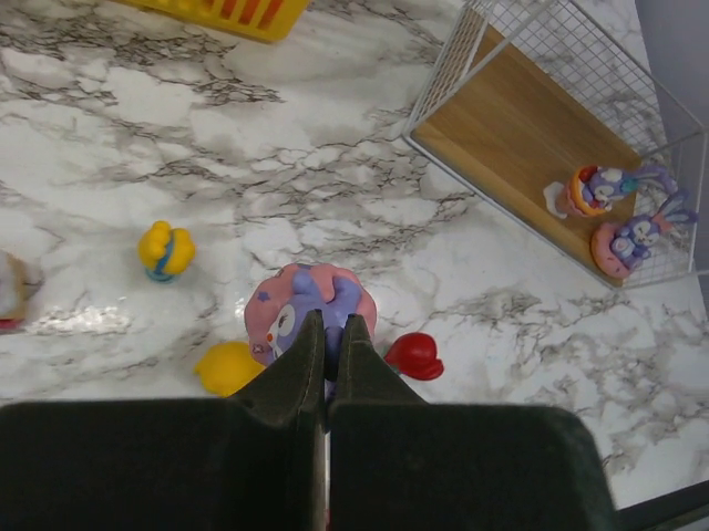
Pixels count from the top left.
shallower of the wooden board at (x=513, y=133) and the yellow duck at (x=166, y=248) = The yellow duck
